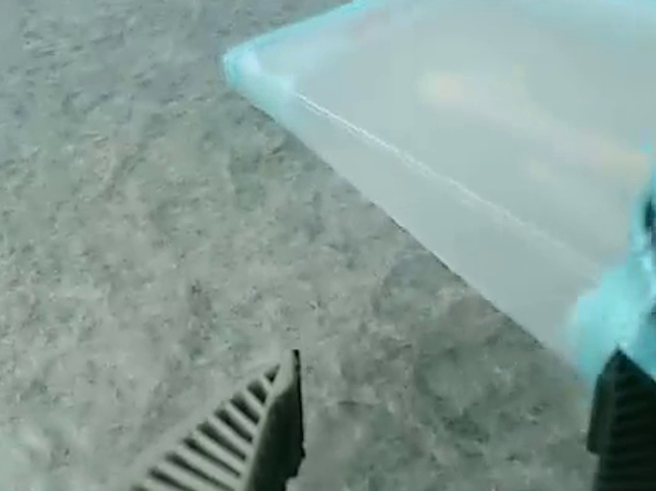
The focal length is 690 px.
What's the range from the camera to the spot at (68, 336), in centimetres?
Approximately 24.0 cm.
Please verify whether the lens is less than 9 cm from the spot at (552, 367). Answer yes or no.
No.
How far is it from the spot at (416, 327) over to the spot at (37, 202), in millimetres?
Approximately 157 mm.
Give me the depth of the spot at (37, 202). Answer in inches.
Approximately 10.8 in.
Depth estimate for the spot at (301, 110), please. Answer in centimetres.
Approximately 26.4 cm.
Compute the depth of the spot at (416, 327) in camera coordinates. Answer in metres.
Approximately 0.208 m.
